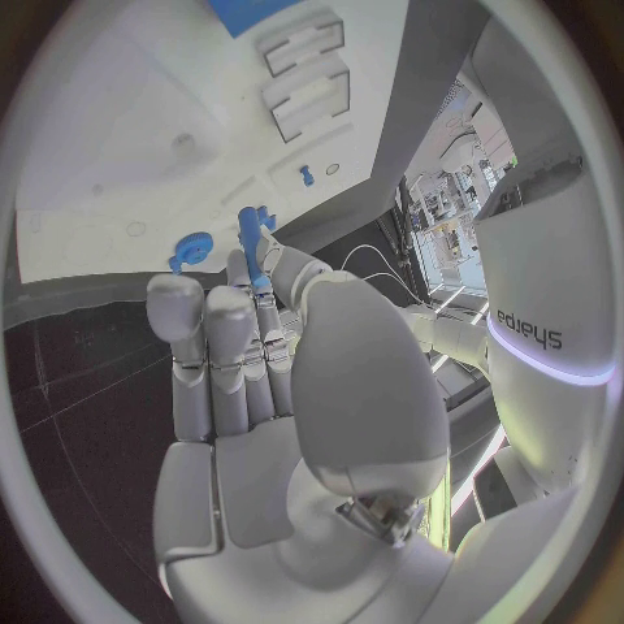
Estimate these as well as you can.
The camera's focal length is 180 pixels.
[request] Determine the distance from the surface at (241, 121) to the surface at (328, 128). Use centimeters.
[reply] Somewhere around 9.5 cm.
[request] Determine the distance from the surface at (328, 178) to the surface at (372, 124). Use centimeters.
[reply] Somewhere around 10.1 cm.
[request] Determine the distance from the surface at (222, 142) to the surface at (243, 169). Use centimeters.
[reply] Somewhere around 4.5 cm.
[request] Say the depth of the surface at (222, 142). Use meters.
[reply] I'd estimate 0.115 m.
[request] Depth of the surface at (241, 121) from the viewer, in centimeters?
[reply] 10.7 cm, roughly.
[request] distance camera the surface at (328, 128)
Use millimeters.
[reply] Approximately 149 mm.
